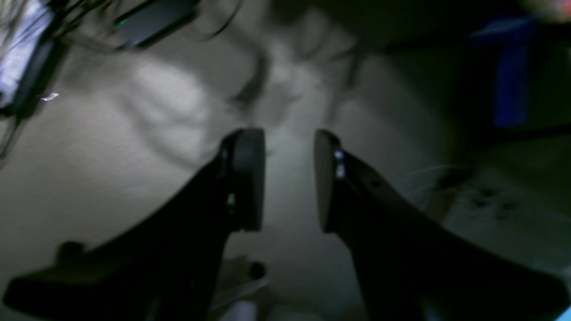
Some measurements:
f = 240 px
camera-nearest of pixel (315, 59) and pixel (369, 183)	Pixel (369, 183)
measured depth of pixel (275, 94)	72.9 centimeters
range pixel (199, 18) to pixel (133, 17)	14.7 centimeters
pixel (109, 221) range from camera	64.5 centimeters
